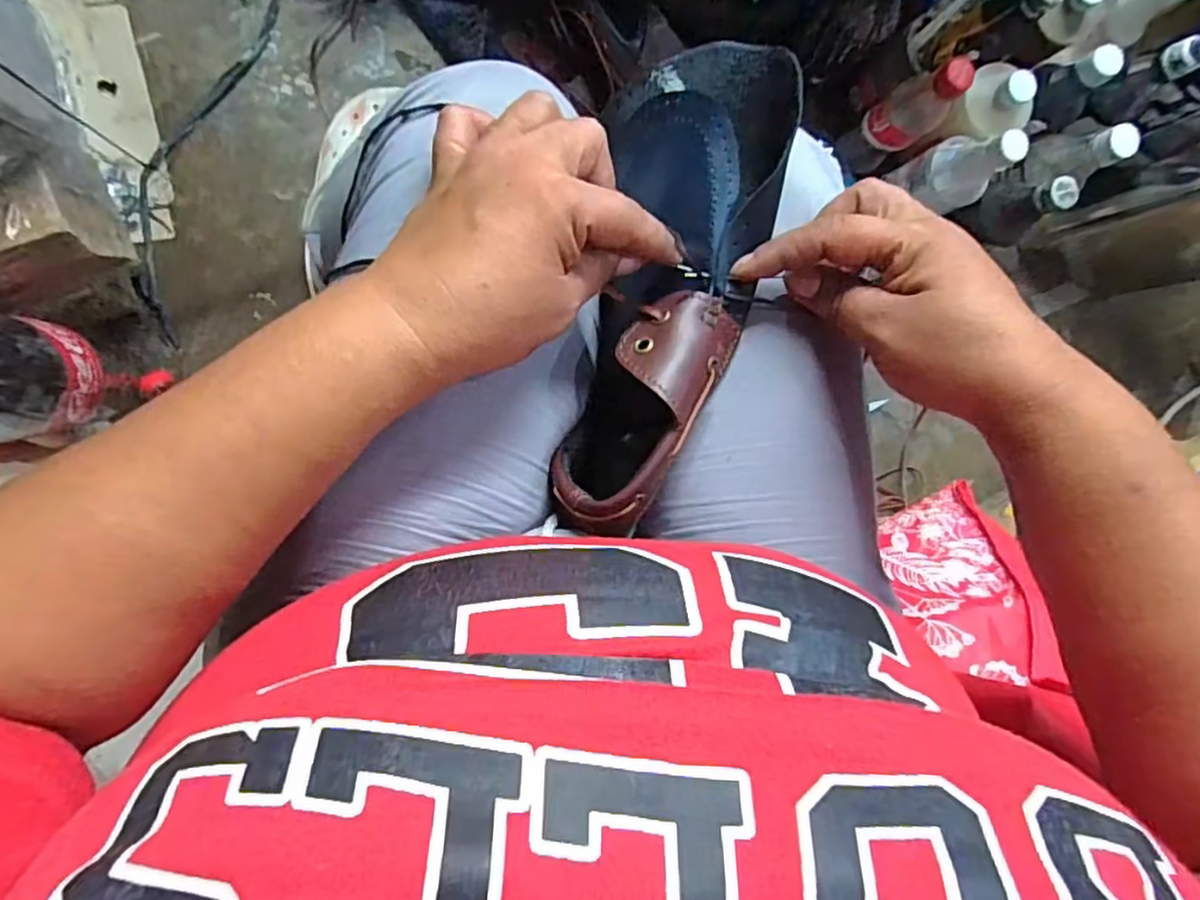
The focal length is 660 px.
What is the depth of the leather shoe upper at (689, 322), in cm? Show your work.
Endpoints: (708, 43), (630, 536)
Actual size ≈ 24.1 cm
Size in the image = √((708 - 630)² + (536 - 43)²) = 499 px
Depth = focal length × actual size / size in the image = 660 × 24.1 / 499 = 31.9 cm
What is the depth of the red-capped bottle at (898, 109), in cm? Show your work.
Endpoints: (840, 163), (974, 65)
Actual size ≈ 16.9 cm
Size in the image = √((974 - 840)² + (163 - 65)²) = 166 px
Depth = focal length × actual size / size in the image = 660 × 16.9 / 166 = 67.2 cm
